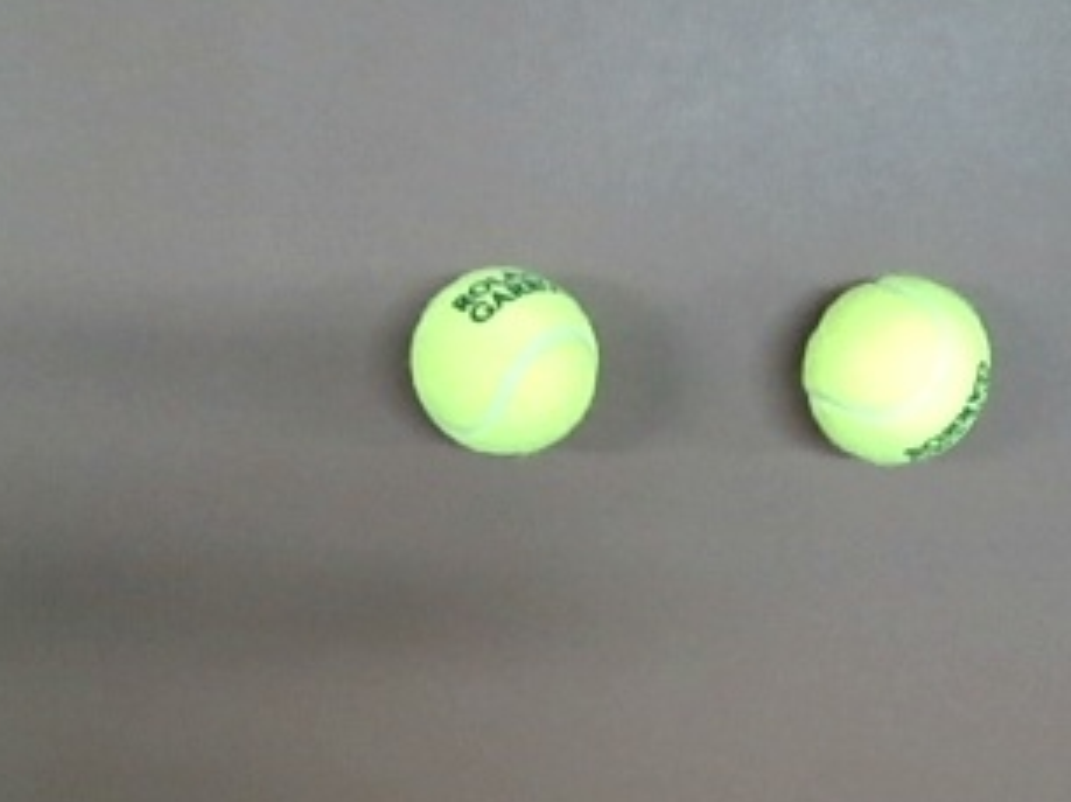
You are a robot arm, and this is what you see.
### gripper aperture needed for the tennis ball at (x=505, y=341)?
6.5 centimeters

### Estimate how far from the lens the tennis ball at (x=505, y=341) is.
46.5 centimeters

